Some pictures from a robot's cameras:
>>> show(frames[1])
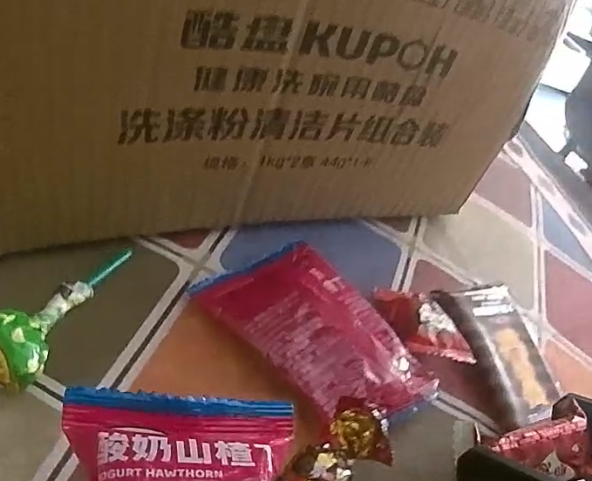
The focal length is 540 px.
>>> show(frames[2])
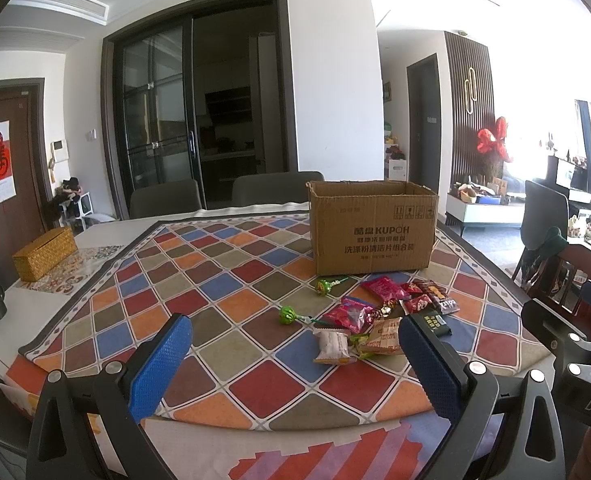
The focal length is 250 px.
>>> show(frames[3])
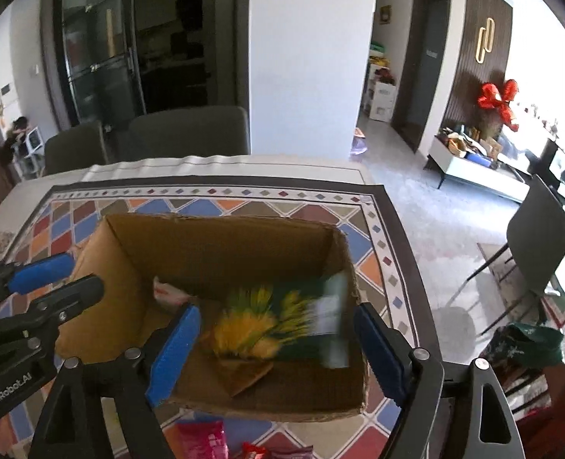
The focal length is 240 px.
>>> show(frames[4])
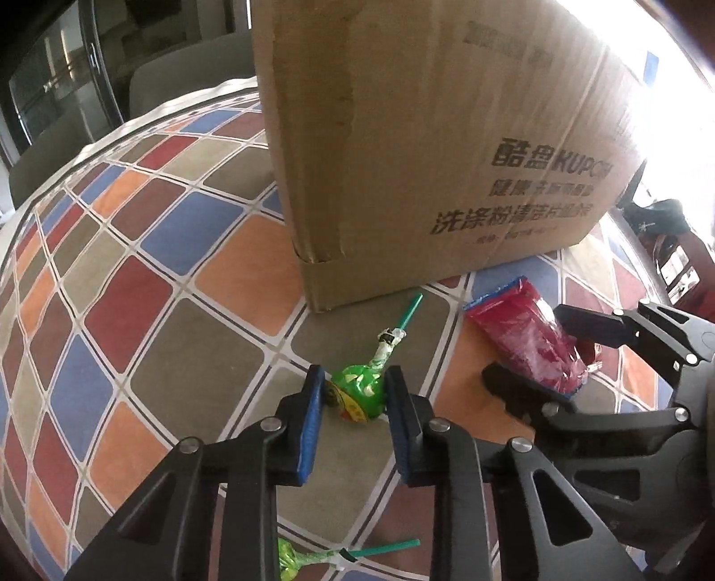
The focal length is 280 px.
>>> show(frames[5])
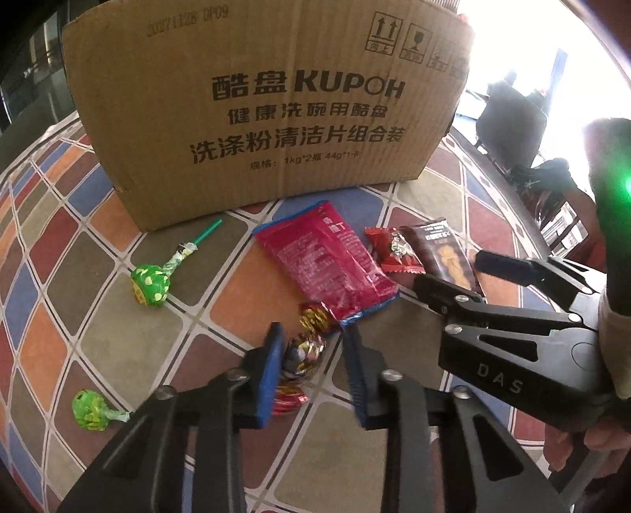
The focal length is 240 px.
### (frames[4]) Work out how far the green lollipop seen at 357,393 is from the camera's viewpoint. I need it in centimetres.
10.3 centimetres.

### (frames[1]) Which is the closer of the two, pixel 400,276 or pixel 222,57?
Pixel 222,57.

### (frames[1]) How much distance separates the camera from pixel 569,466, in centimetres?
15.5 centimetres.

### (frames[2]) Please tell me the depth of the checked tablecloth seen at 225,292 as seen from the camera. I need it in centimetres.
43.0 centimetres.

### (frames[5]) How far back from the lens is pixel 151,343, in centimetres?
11.3 centimetres.

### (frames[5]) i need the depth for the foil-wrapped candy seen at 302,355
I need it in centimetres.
10.8 centimetres.

